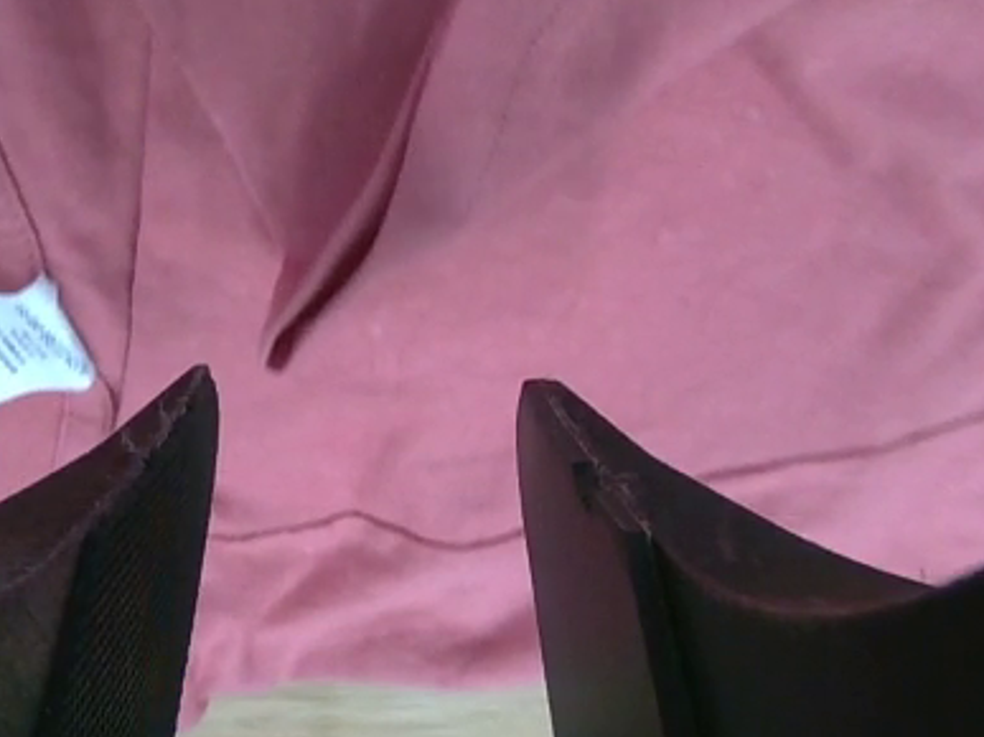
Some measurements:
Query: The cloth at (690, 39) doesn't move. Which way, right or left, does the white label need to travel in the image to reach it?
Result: Right
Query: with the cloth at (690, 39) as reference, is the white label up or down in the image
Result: Down
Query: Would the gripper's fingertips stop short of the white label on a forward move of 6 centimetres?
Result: No
